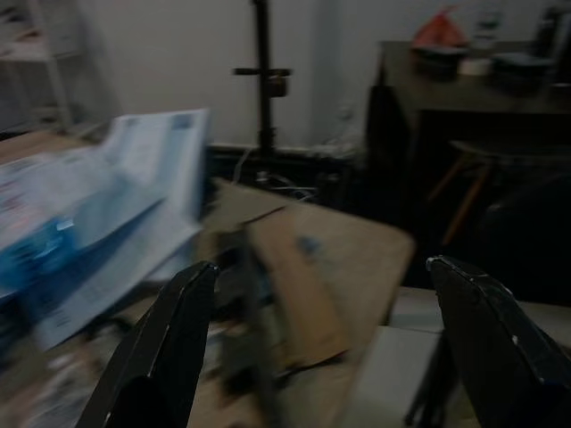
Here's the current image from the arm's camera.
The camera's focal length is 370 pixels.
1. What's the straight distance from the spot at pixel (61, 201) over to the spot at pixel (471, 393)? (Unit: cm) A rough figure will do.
32 centimeters
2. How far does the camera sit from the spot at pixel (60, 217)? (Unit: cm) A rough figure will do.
29 centimeters
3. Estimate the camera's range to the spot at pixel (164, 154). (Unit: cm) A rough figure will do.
36 centimeters
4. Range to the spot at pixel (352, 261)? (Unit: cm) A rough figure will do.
35 centimeters
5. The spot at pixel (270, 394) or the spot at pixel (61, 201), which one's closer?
the spot at pixel (270, 394)
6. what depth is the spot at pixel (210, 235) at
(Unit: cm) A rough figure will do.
36 centimeters
